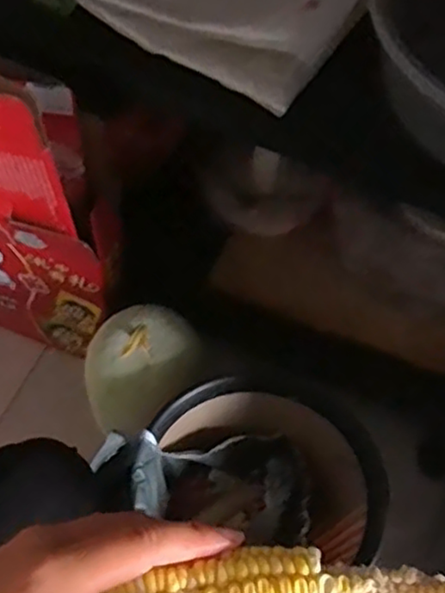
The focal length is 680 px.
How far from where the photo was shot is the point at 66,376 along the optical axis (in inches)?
39.01

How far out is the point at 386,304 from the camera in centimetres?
98.1

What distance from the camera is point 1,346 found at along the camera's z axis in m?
1.024

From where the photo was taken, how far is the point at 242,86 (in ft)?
2.270

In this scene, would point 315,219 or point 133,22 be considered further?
point 315,219

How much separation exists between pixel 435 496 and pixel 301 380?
0.818 ft

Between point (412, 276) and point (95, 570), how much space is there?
789 mm

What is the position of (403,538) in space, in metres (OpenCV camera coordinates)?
(0.248, 0.333, 0.920)

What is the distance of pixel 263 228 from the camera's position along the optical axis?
1006mm

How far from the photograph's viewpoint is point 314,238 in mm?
1003

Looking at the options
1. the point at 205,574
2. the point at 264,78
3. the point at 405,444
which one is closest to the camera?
the point at 205,574

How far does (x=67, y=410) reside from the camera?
974 mm

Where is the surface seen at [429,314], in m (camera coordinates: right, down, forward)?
(0.278, 0.029, 0.955)

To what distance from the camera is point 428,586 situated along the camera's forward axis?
246 millimetres

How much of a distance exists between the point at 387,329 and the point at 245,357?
0.209 meters

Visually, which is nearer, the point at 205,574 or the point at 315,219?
the point at 205,574

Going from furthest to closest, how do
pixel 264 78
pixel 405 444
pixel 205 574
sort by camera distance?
pixel 405 444 → pixel 264 78 → pixel 205 574

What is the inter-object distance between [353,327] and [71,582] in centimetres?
81.3

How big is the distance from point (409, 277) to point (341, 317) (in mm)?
109

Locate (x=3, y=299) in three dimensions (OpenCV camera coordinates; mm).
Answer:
(-314, 5, 967)

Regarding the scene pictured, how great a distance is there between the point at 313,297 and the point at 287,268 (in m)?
0.056

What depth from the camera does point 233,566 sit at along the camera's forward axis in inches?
9.94
